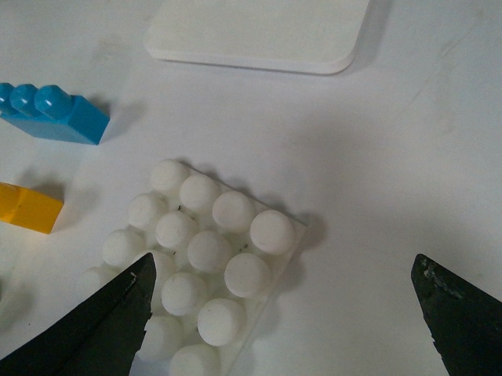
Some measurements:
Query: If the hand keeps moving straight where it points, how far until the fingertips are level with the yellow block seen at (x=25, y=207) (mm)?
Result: 125
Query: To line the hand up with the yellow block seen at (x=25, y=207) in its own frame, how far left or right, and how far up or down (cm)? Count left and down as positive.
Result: 18.3, 6.1
